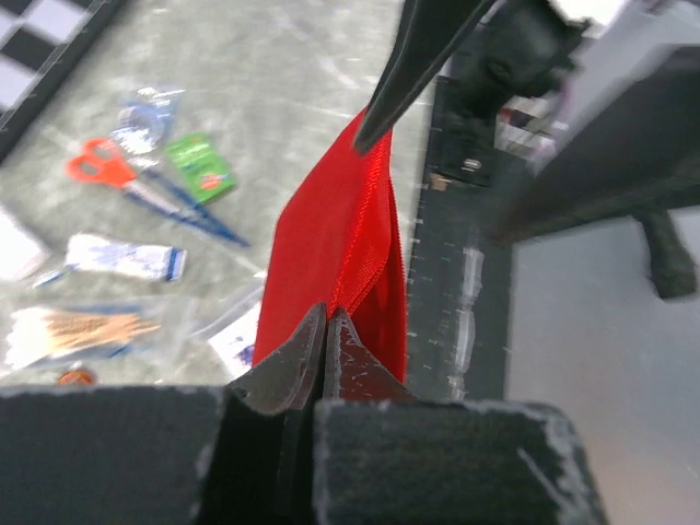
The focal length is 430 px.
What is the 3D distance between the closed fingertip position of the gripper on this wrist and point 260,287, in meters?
0.237

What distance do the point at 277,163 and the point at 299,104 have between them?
2.66 inches

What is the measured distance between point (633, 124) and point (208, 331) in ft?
1.059

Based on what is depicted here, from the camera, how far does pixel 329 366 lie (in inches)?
3.61

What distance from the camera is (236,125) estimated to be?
39.8 centimetres

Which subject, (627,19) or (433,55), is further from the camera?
(627,19)

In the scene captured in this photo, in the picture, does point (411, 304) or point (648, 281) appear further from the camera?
point (648, 281)

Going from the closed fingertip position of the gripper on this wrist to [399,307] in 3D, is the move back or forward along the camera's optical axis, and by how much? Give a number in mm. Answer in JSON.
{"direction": "forward", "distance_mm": 33}

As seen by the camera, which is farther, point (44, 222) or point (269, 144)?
point (269, 144)

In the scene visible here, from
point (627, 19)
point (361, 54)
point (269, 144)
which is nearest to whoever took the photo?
point (269, 144)

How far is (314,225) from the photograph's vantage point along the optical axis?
185 millimetres

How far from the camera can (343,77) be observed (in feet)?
1.442

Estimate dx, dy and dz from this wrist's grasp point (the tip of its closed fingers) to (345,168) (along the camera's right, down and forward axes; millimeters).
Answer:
(5, -56, 22)

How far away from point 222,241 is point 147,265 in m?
0.064

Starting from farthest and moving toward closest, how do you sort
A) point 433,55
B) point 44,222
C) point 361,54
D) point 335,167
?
point 361,54 > point 44,222 > point 335,167 > point 433,55

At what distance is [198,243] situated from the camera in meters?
0.368

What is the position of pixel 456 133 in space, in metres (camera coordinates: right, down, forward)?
(0.114, -0.139, 0.452)

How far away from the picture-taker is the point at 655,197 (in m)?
0.101

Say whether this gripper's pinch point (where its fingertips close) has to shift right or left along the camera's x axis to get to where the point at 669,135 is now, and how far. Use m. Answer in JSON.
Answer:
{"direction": "right", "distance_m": 0.083}

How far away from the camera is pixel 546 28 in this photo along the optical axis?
33.0 centimetres

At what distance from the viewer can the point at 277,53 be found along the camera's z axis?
424 mm

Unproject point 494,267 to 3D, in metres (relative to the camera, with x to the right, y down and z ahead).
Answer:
(0.150, 0.002, 0.439)

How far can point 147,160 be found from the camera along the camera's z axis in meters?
0.369

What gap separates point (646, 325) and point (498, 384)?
0.213m

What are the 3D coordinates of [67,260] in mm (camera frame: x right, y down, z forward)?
(-224, -4, 337)

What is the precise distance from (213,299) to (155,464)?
346mm

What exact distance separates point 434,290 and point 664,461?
31.8 centimetres
